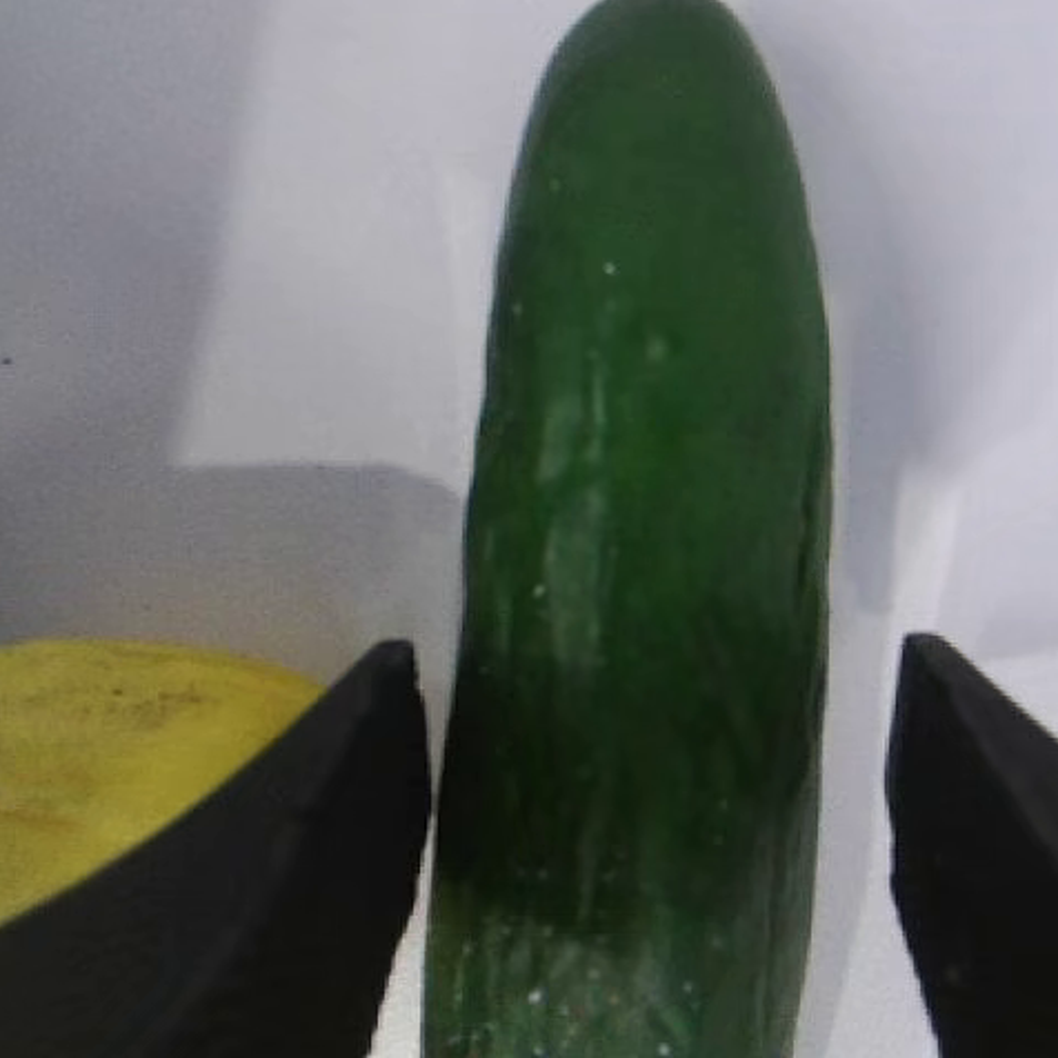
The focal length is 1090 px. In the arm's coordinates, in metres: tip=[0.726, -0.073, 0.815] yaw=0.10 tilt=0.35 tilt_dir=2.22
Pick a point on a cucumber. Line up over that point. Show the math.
Cucumber: at (639, 547)
Where the gripper would land: (650, 712)
Gap right in the image ~ 0.001 m
Gap up in the image ~ 0.022 m
Image right, in the arm's axes = (cos(yaw), sin(yaw)) = (cos(0.10), sin(0.10)) = (0.995, 0.100)
Image up, in the arm's axes = (-sin(yaw), cos(yaw)) = (-0.100, 0.995)
Move = gap right * image right + gap up * image up = 0.001 * (0.995, 0.100) + 0.022 * (-0.100, 0.995) = (-0.001, 0.022) m
New position = tip + move = (0.726, -0.073) + (-0.001, 0.022) = (0.725, -0.051) m
Length of the move = sqrt((-0.001)**2 + 0.022**2) = 0.022 m
Lined up before moving (within 0.02 m)? 0.022 >= 0.02, so no
